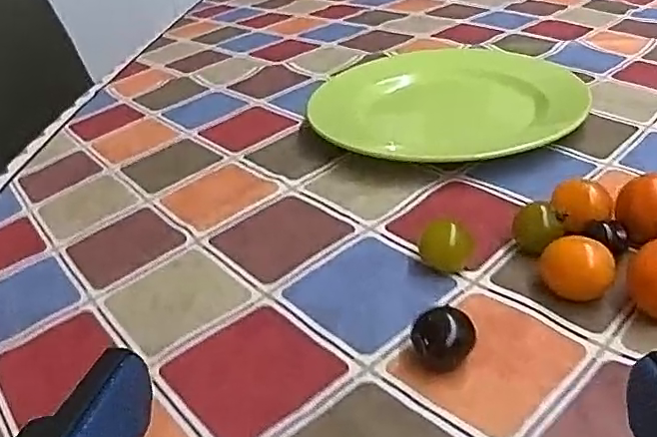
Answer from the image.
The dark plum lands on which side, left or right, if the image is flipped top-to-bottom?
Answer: right
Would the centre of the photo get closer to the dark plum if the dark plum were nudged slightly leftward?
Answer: yes
